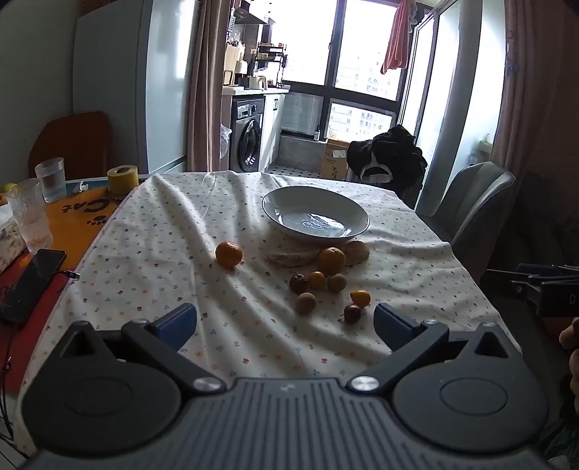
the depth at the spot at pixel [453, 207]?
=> around 1242 millimetres
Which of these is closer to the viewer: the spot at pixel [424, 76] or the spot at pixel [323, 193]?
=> the spot at pixel [323, 193]
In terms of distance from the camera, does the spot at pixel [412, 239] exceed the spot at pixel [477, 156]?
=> no
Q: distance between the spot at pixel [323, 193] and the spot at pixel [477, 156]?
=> around 1236 millimetres
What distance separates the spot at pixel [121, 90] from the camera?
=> around 844 millimetres
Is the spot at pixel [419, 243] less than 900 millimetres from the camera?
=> yes
